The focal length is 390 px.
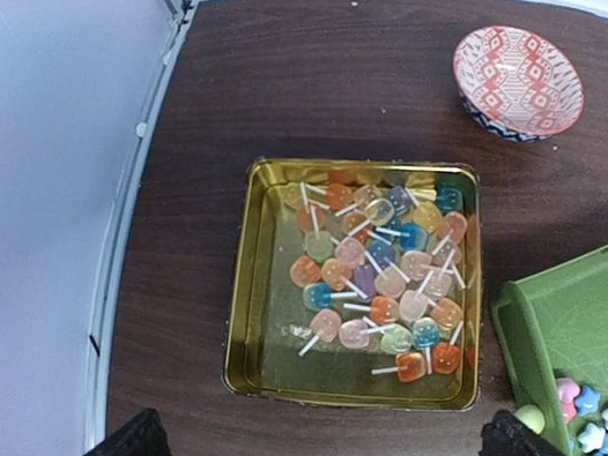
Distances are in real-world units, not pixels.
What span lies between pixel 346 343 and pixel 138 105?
35.3 cm

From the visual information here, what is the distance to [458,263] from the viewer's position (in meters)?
0.284

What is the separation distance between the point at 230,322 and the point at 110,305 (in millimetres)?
158

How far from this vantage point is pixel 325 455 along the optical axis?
10.37 inches

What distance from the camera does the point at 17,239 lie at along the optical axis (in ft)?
0.885

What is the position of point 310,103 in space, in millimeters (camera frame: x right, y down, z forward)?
(6, -119, 359)

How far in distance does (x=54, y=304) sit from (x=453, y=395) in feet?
1.165

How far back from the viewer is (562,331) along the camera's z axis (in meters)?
0.255

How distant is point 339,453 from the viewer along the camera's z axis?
26.3 cm

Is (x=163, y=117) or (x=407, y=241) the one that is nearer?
(x=407, y=241)

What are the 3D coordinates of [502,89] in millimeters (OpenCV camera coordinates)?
(187, -133, 321)

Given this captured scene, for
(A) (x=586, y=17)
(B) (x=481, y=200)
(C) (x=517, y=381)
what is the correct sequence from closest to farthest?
(C) (x=517, y=381), (B) (x=481, y=200), (A) (x=586, y=17)

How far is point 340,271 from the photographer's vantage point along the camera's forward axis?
29.4 centimetres

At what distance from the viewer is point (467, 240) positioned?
28.4 cm

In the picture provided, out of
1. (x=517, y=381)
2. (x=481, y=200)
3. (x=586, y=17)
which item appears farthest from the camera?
(x=586, y=17)

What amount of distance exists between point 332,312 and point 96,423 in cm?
24.8

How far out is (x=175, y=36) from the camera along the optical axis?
44.1 cm

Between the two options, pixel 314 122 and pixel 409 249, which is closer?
pixel 409 249

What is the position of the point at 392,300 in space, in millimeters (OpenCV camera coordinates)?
(66, 54, 282)

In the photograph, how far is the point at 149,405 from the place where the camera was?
0.973ft

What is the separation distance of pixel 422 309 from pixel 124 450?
0.240m

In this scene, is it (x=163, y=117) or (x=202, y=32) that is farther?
(x=202, y=32)

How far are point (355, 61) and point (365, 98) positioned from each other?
49mm
